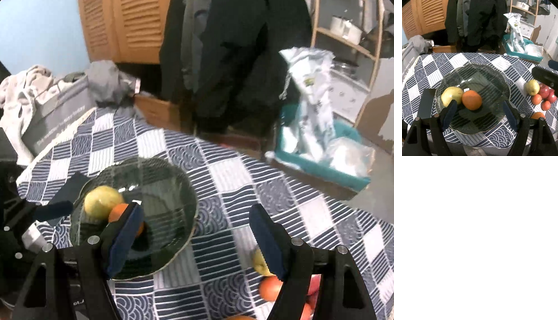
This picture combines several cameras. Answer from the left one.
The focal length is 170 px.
Between the spot at pixel [303, 78] and the spot at pixel [129, 108], how far is it? (Unit: cm) Answer in JSON. Answer: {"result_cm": 86.1}
Between the spot at pixel [79, 163] and the yellow-green pear at [100, 201], how far is it? (Unit: cm) Answer in JSON. Answer: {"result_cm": 21.2}
Between the spot at pixel [61, 115] and the spot at pixel [278, 84], how far is it? (Unit: cm) Answer in JSON. Answer: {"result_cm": 72.8}
Between the spot at pixel [102, 207] and the spot at pixel [69, 146], how far is it? (Unit: cm) Answer in JSON. Answer: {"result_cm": 29.5}
For my depth test, please say which of the spot at pixel [278, 84] and the yellow-green pear at [100, 201] is the farther object. Answer in JSON. Answer: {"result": "spot at pixel [278, 84]"}
Depth reading at the spot at pixel [79, 163]? (Unit: cm) Answer in JSON. Answer: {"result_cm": 40.3}
